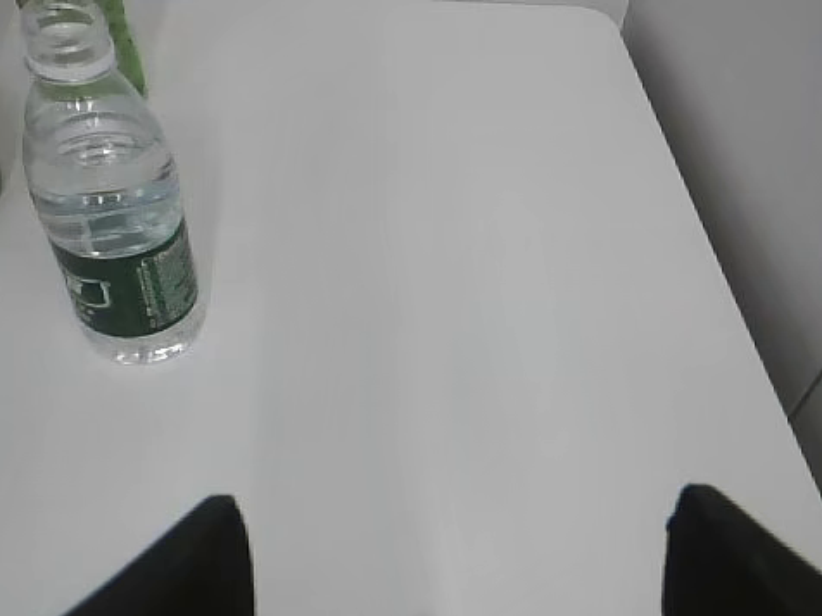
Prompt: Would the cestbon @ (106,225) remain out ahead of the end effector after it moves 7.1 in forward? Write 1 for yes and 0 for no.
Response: 1

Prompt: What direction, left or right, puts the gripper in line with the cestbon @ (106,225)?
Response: left

